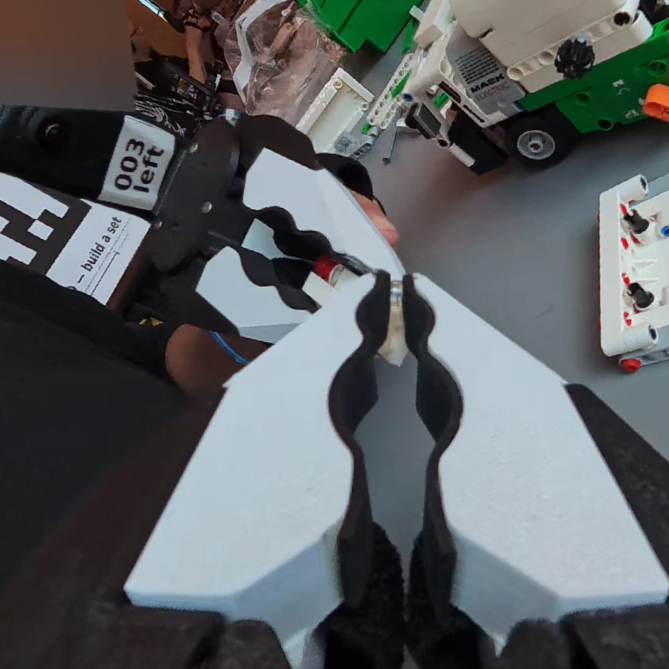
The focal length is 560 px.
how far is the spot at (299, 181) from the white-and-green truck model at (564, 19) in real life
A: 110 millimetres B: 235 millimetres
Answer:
A
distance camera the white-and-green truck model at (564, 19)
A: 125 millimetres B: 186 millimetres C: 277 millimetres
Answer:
B
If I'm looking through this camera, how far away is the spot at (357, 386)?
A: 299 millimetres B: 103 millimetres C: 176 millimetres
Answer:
B
